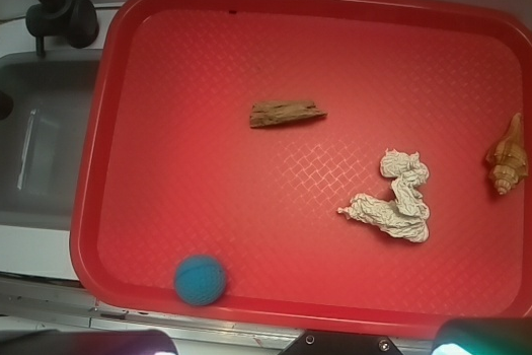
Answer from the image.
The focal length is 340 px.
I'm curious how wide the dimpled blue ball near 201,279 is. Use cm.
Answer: 4.0 centimeters wide.
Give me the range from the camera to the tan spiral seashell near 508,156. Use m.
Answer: Its depth is about 0.276 meters.
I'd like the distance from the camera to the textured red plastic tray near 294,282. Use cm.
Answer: 28.7 centimeters, roughly.
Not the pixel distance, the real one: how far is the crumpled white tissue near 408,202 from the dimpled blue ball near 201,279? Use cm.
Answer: Around 17.5 centimeters.
